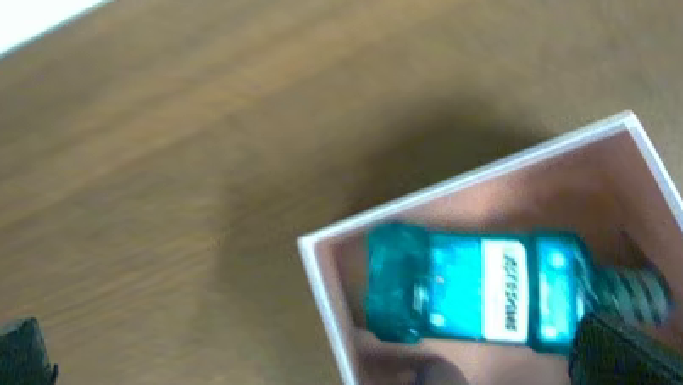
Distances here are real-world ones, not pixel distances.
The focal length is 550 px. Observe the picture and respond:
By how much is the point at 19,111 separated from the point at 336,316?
1.106 feet

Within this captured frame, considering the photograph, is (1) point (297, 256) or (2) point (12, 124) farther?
(2) point (12, 124)

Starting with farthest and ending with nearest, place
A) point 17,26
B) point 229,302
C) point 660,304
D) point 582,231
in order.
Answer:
point 17,26 > point 229,302 > point 582,231 > point 660,304

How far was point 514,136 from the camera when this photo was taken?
0.39m

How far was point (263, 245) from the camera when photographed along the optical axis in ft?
1.34

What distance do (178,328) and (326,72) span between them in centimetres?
22.1

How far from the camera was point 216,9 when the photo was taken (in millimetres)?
441

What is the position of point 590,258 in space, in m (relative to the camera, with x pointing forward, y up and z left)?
(0.345, -0.040, -0.151)

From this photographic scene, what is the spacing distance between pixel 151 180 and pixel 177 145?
1.35 inches

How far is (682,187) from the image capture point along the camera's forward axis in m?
0.37

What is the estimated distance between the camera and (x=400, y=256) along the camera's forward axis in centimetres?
36.0

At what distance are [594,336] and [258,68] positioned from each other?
1.219 ft

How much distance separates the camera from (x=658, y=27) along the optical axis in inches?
15.30

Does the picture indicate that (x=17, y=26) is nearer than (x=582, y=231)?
No

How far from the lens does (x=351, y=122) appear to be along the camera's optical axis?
1.348 feet

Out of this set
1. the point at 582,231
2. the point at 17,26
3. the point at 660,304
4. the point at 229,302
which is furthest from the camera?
the point at 17,26

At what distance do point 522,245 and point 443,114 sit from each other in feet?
0.36

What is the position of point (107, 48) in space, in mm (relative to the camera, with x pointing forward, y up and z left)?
(452, 123, 200)

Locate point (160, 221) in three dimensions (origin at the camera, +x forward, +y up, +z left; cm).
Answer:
(42.2, -2.2, 14.0)

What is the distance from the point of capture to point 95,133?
441mm

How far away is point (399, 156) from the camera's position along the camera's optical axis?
1.320ft

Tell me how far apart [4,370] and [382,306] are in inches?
11.41

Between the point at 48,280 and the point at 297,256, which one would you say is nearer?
the point at 297,256
